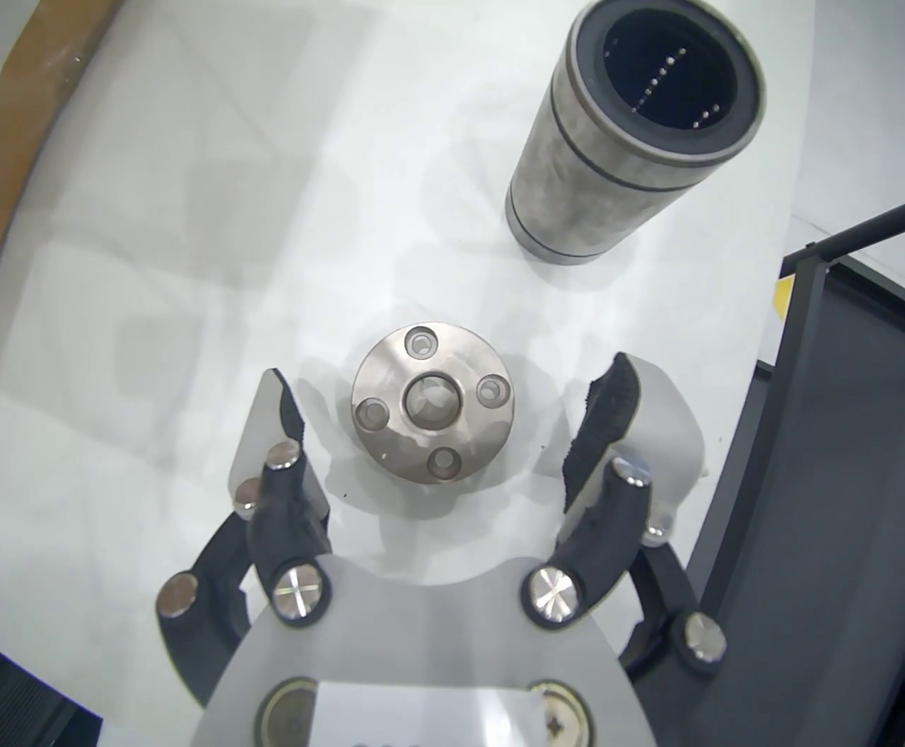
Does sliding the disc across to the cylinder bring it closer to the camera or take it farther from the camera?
closer
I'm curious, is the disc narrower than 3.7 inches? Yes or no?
Yes.
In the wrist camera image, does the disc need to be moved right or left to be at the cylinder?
right
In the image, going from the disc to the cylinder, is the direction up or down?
up
